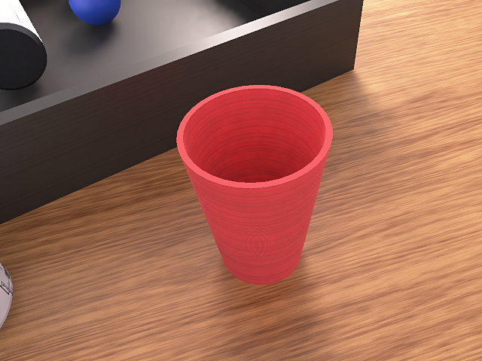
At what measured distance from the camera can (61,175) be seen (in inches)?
12.09

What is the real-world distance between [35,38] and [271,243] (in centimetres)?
31.6

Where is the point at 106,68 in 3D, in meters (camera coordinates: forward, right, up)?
(0.433, -0.137, 0.114)

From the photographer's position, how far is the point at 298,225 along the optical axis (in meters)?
0.215

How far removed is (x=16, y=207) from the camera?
304 millimetres

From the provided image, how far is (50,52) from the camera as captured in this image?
1.519 feet

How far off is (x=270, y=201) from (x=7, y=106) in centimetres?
32.5

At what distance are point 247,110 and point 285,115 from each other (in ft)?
0.068

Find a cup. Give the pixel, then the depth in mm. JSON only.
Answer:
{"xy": [257, 153], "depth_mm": 252}

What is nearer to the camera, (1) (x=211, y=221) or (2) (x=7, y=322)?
(1) (x=211, y=221)

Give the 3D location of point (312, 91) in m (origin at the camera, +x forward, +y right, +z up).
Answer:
(0.387, 0.065, 0.081)

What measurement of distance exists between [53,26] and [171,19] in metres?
0.141

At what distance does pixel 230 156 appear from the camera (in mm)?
249

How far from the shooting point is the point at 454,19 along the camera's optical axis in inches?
17.89

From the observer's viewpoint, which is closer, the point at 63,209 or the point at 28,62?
the point at 63,209

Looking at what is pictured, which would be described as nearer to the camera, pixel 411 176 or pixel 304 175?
pixel 304 175

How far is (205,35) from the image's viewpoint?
1.520 feet

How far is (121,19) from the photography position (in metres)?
0.503
